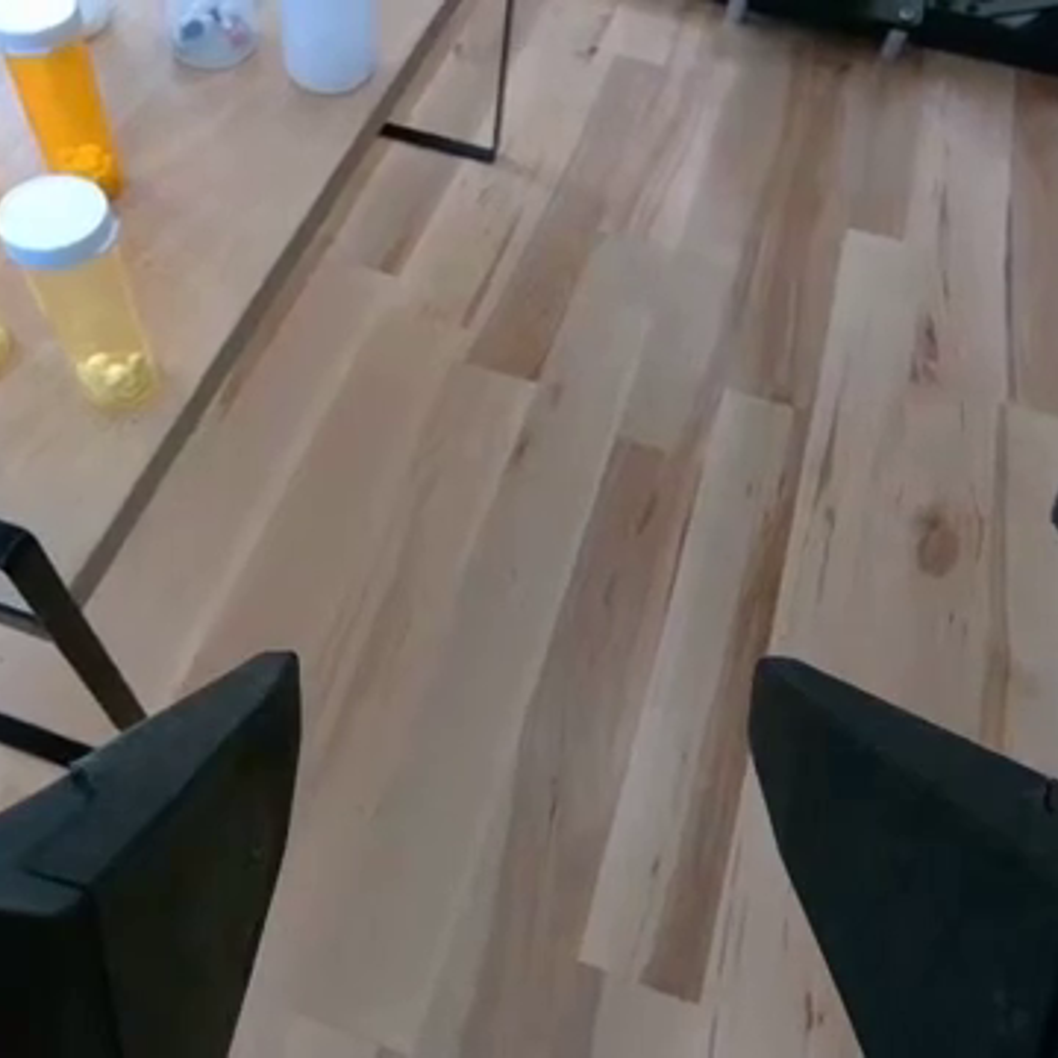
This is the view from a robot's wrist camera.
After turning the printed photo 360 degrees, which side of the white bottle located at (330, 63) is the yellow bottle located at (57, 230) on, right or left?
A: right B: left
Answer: B: left
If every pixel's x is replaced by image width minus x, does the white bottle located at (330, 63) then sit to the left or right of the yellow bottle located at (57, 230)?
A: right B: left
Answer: B: left
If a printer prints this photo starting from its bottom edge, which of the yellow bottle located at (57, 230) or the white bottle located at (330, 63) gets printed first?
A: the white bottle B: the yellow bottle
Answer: B: the yellow bottle
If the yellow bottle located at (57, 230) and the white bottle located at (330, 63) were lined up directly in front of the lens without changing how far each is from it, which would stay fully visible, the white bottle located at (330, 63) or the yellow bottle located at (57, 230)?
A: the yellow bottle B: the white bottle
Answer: A: the yellow bottle
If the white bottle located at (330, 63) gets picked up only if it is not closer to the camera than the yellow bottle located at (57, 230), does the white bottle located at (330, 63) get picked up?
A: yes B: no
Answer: A: yes
